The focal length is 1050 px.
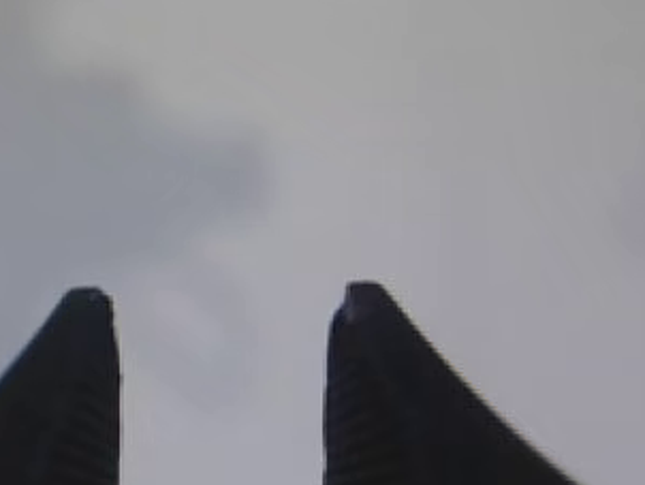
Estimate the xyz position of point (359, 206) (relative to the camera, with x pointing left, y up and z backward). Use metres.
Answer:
(-0.013, 0.013, -0.369)

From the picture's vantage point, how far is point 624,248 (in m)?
0.385

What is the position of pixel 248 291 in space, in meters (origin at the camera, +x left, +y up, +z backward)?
(0.025, -0.016, -0.356)

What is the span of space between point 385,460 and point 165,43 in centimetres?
29.2

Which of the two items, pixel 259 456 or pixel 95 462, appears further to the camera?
pixel 259 456

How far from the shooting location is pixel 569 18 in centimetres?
39.9

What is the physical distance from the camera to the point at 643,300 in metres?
0.383

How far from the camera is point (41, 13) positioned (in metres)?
0.360

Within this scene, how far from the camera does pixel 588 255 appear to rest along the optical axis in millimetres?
382

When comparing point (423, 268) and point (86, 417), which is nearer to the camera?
point (86, 417)

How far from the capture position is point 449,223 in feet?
1.228

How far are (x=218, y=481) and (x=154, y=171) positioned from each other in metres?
0.102

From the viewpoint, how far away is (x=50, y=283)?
34.4cm

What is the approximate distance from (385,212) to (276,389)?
2.81 inches

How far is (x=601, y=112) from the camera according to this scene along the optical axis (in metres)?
0.394

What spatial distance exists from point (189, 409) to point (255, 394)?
0.072ft

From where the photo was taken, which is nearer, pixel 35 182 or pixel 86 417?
pixel 86 417

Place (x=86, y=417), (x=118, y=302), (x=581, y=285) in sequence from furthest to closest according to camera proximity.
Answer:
(x=581, y=285) → (x=118, y=302) → (x=86, y=417)

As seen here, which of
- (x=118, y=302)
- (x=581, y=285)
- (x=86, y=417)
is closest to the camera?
(x=86, y=417)

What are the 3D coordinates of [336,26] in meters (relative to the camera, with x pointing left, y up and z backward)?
(-0.006, 0.079, -0.381)

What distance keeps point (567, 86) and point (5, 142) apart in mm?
204

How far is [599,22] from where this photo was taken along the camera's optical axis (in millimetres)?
401

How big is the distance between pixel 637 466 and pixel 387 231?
0.110m
